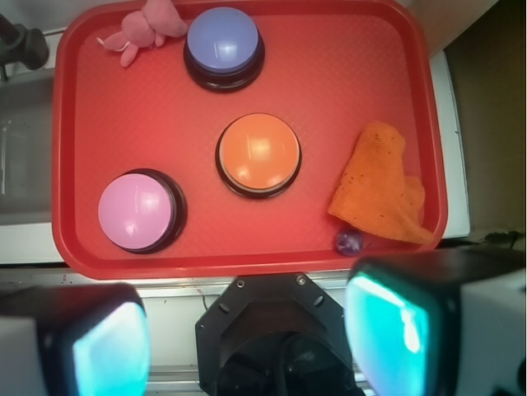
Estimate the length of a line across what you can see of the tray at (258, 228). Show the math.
True size ~ 40.3 cm
Edges: (53, 142), (438, 131)
Size in pixels = sqrt((438 - 53)**2 + (142 - 131)**2) = 385 px
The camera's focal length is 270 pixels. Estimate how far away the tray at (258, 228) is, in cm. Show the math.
Depth = focal length * true size / size in pixels = 270 * 40.3 / 385 = 28.3 cm
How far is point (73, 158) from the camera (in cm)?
28.0
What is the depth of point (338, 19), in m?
0.297
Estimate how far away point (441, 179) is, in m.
0.274
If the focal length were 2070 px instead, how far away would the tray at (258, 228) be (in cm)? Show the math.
Depth = focal length * true size / size in pixels = 2070 * 40.3 / 385 = 216.7 cm
